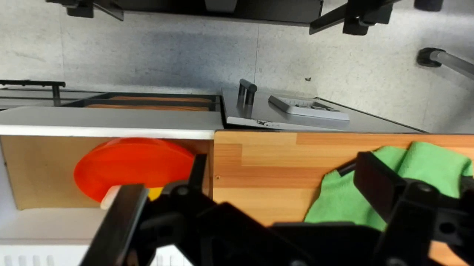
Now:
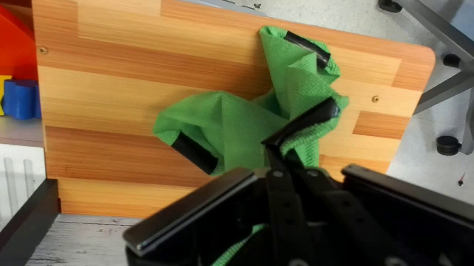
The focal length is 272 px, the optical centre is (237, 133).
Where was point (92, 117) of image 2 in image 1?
hidden
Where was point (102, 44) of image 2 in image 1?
[256, 168]
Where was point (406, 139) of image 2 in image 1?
hidden
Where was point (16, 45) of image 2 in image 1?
[180, 167]
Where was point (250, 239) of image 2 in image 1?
on the gripper
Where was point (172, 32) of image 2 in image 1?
[305, 153]
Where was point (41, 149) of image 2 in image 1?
hidden
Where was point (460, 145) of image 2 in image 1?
out of view
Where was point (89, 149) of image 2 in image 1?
hidden
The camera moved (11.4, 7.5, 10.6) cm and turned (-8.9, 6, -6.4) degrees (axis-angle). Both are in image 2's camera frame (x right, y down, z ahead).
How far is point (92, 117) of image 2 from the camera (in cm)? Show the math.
Match in image 1: hidden, so can't triangulate
Depth by eye ≈ 28.3 cm
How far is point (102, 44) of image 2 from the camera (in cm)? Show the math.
Match in image 1: (256, 168)
Lens distortion: small
Without the rotation = (256, 168) rotated by (8.9, -6, 6.4) degrees = (226, 126)
Parallax in x = 226 - 102 = 124 px
Pixels from centre = 226 - 237 = -11 px
Depth = (focal length · move right - pixels from centre · move ahead) / parallax = (272 · 11.4 - (-11) · 10.6) / 124 = (3100.8 - (-116.6)) / 124 = 3217.4 / 124 = 25.9 cm
